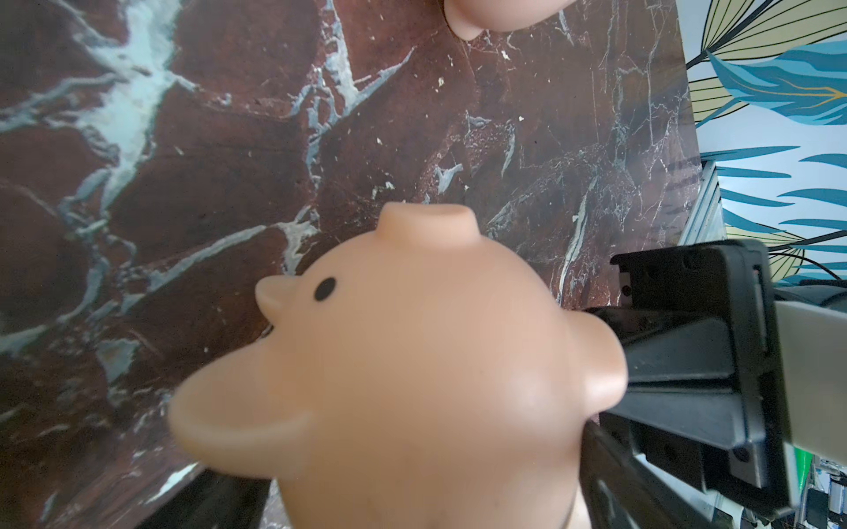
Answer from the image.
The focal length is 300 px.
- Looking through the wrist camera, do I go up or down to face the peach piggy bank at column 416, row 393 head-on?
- Up
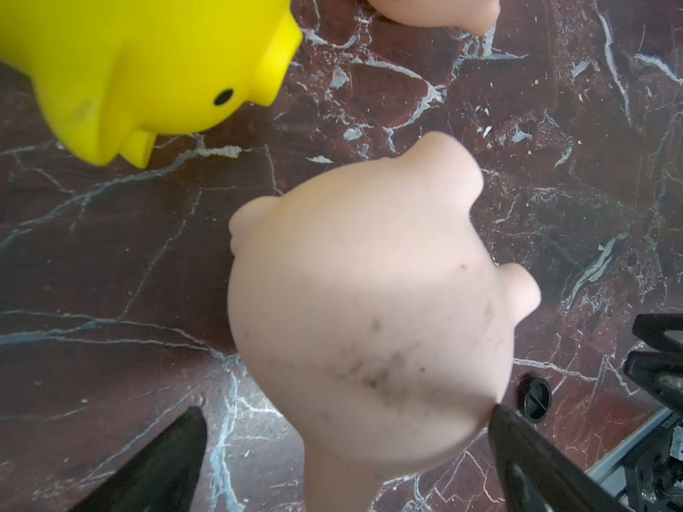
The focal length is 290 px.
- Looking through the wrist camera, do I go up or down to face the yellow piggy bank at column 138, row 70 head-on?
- Up
